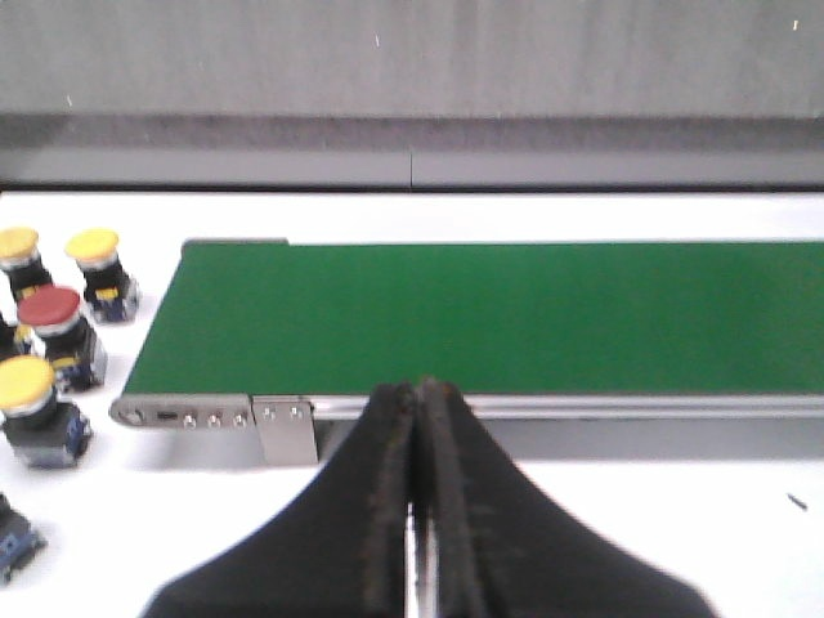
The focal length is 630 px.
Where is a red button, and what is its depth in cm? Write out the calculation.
Location: (53, 305)
Edges: (18, 306), (77, 306)
Size in pixels = 77 − 18 = 59 px
Real size ≈ 3.7 cm
Depth = focal length × real size / size in pixels = 630 × 3.7 / 59 = 39.5 cm
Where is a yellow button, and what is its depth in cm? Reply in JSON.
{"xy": [27, 376], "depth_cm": 36.9}
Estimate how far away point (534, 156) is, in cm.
62.3
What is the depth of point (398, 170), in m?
0.64
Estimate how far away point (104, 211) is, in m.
0.62
